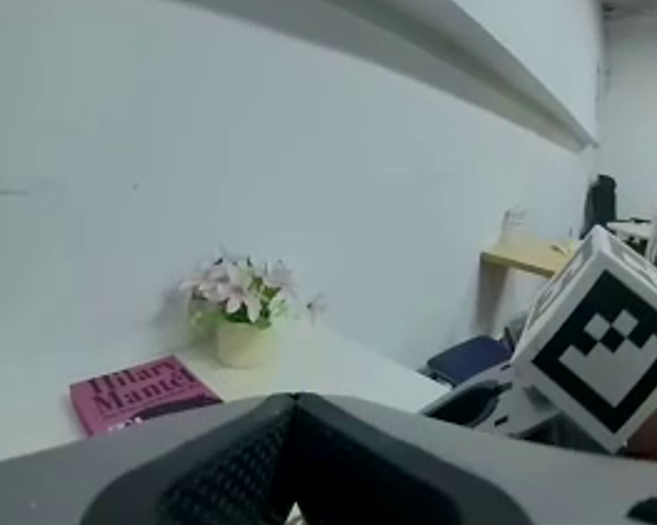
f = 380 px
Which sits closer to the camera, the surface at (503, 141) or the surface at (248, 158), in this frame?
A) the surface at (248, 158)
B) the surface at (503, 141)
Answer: A) the surface at (248, 158)
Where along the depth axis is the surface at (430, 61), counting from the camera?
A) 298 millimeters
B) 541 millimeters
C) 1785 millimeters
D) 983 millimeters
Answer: D) 983 millimeters
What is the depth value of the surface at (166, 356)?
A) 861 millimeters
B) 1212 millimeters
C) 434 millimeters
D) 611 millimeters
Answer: D) 611 millimeters
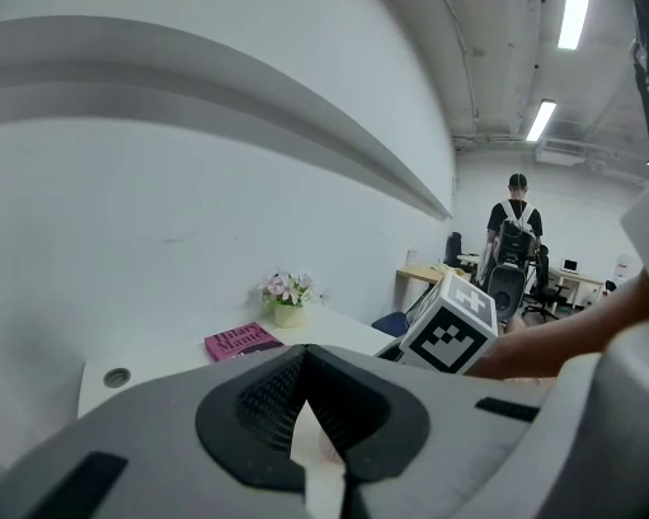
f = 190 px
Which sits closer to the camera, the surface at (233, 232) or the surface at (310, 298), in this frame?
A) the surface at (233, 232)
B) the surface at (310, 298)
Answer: A) the surface at (233, 232)
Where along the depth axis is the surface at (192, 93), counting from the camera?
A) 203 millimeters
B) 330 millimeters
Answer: B) 330 millimeters
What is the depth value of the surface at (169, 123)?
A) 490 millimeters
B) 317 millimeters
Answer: B) 317 millimeters
